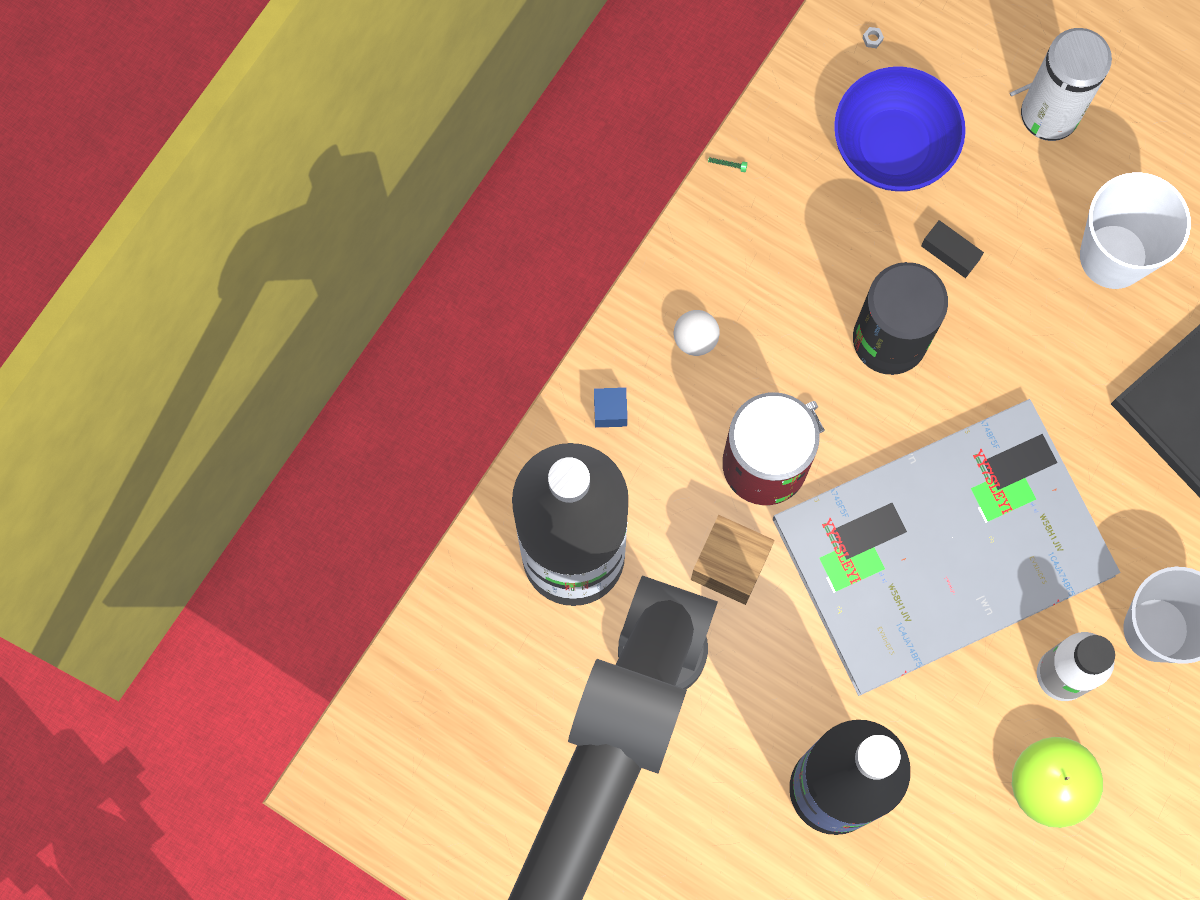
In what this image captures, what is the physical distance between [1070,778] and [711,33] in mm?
1229

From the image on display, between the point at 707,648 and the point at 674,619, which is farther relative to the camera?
the point at 707,648

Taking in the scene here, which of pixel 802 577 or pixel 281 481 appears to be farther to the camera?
pixel 281 481

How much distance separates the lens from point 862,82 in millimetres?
1963

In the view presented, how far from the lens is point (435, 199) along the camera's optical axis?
253.3 cm

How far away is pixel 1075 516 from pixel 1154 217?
270mm

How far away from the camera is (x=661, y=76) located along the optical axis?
2.706 m

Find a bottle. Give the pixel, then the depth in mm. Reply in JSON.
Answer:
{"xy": [571, 522], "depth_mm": 1637}

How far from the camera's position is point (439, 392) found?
261.6cm

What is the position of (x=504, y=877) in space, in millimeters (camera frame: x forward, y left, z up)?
(1843, 79, -354)

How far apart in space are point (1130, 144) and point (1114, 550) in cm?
37.0

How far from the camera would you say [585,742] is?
1.426 meters

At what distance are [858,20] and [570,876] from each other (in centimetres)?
92.1

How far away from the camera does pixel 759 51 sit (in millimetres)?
2713

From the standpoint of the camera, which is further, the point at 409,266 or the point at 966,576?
the point at 409,266

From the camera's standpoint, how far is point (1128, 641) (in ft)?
6.153

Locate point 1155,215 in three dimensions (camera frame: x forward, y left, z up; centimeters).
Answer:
(192.1, -47.9, 20.2)

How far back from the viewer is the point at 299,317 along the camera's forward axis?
2.313 meters
